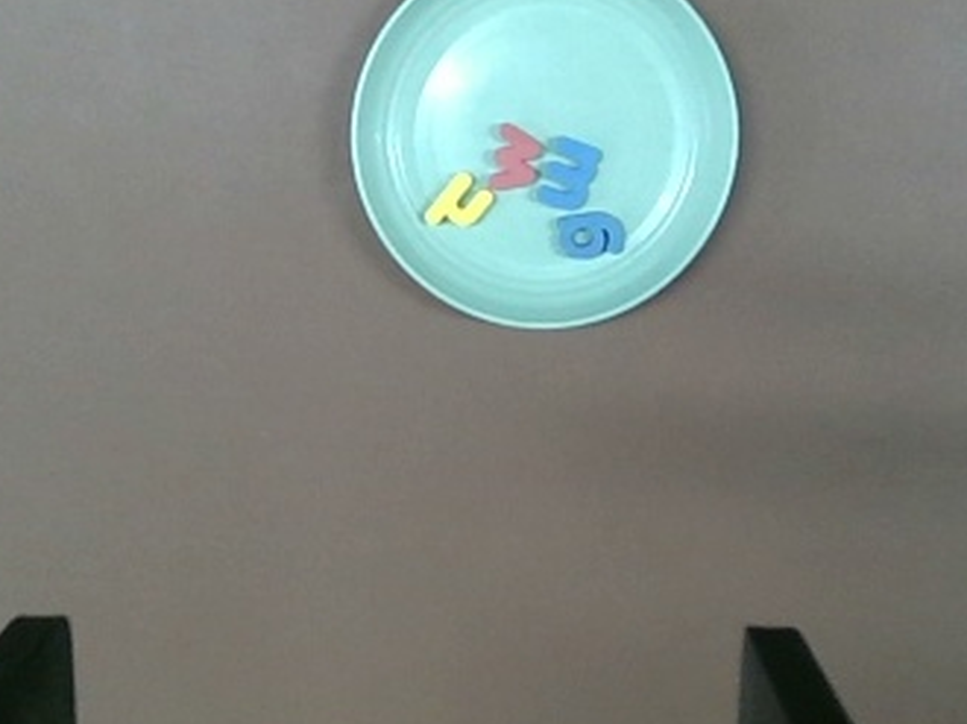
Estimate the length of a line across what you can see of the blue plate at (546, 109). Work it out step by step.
Actual span ~ 19.9 cm
Edges: (353, 134), (736, 134)
Apparent span = 736 - 353 = 383 px
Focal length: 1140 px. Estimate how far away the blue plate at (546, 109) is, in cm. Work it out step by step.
Depth = focal length * actual span / apparent span = 1140 * 19.9 / 383 = 59.2 cm
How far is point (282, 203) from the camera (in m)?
0.620
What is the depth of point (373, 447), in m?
0.636
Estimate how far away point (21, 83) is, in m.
0.616
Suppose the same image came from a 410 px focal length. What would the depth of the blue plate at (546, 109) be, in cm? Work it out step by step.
Depth = focal length * actual span / apparent span = 410 * 19.9 / 383 = 21.3 cm
